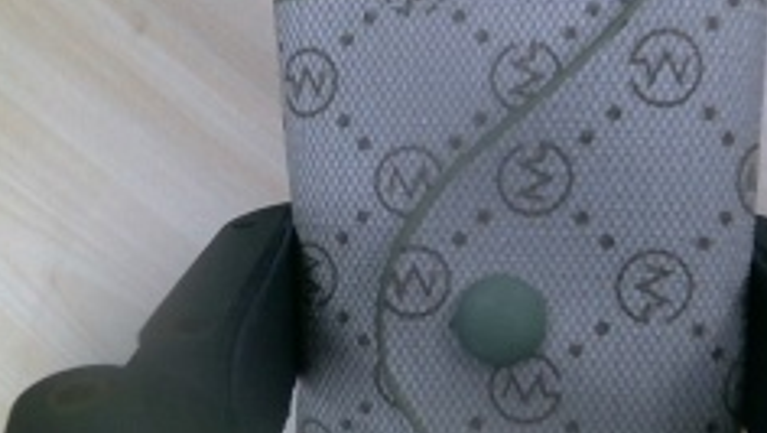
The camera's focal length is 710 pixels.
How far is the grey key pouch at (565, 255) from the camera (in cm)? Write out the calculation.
Real span ≈ 5.1 cm
Edge pixels: (303, 255), (749, 255)
Apparent span = 749 - 303 = 446 px
Distance from the camera = focal length * real span / apparent span = 710 * 5.1 / 446 = 8.1 cm
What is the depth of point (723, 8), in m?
0.072
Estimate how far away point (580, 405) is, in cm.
7.9
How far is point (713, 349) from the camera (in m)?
0.079
